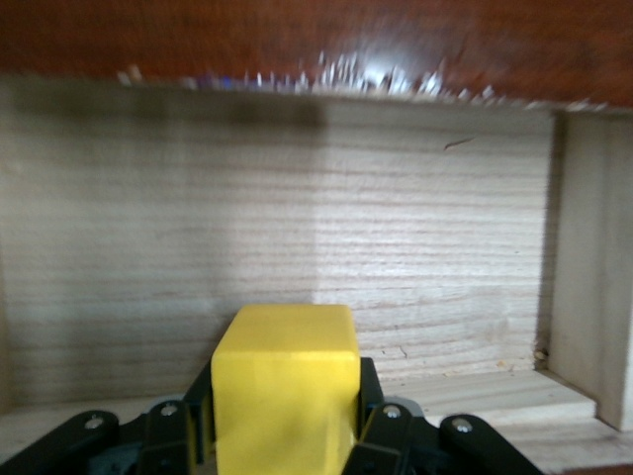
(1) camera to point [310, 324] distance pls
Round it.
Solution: 6 in
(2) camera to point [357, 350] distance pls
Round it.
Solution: 5 in
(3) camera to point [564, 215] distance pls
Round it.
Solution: 9 in
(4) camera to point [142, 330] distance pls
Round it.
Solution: 8 in
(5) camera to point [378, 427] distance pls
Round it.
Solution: 4 in
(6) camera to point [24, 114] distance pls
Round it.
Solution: 7 in
